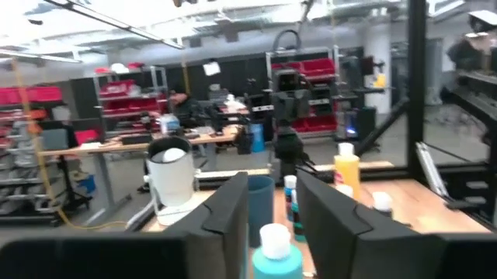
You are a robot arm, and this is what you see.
**If you swept your eyes down from the top edge of the picture, which of the yellow bottle at 345,159 or the white cap at 275,233 would you come to first?**
the yellow bottle

**If a sensor reports each object's distance from the lens in meters, which reading would be lower, the yellow bottle at 345,159 or the bigger teal bottle at 276,256?**
the bigger teal bottle

**Should the photographer's focus distance for the white cap at 275,233 be set nearer or farther compared with that for the yellow bottle at 345,159?**
nearer

